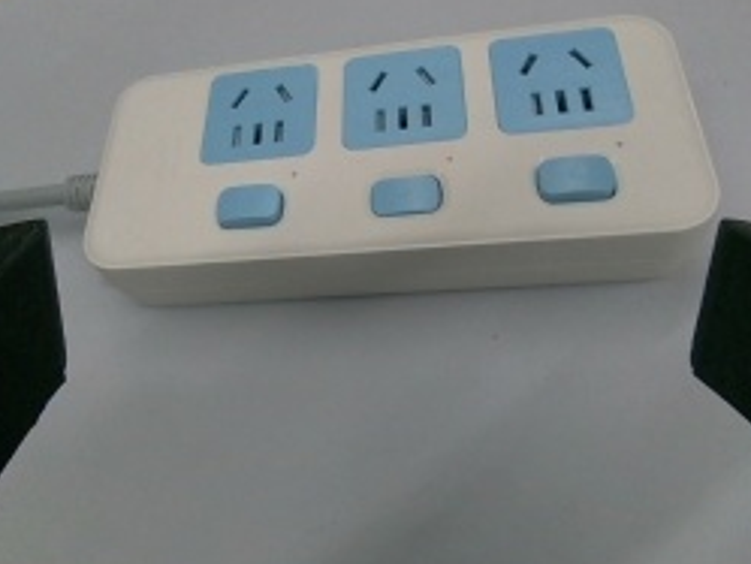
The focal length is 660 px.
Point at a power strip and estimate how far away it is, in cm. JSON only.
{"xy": [481, 161], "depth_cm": 16.9}
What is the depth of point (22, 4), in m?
0.29
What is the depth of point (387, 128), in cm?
18.0
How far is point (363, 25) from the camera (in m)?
0.24
